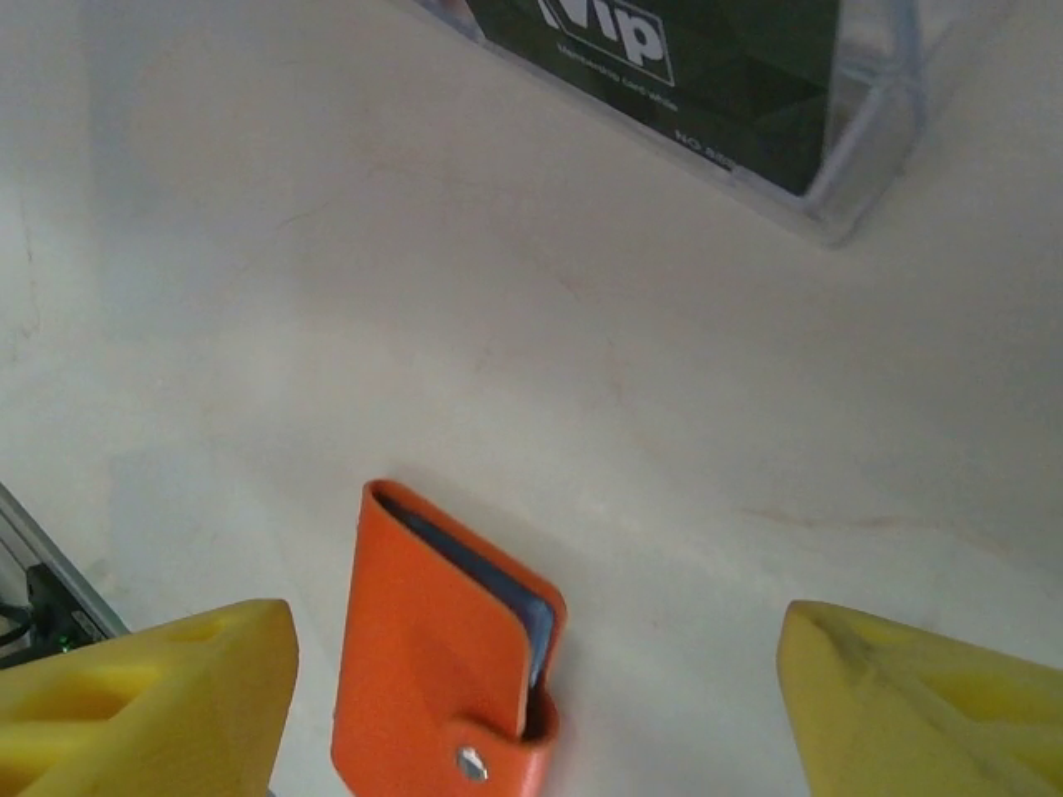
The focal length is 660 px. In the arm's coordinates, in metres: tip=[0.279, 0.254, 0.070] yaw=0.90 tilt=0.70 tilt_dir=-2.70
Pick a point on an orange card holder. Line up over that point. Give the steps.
Orange card holder: at (444, 706)
Going straight down, the gripper lands at: (697, 522)
Error right in the image ≈ -0.063 m
Error up in the image ≈ -0.063 m
Image right, in the arm's axes = (cos(yaw), sin(yaw)) = (cos(0.90), sin(0.90)) = (0.622, 0.783)
Image up, in the arm's axes = (-sin(yaw), cos(yaw)) = (-0.783, 0.622)
Move = error right × image right + error up × image up = -0.063 × (0.622, 0.783) + (-0.063) × (-0.783, 0.622) = (0.010, -0.089) m
New position = tip + move = (0.279, 0.254) + (0.010, -0.089) = (0.289, 0.165) m
Distance to move = √(0.010² + (-0.089)²) = 0.090 m
Lined up before moving (within 0.02 m)? 0.090 ≥ 0.02, so no
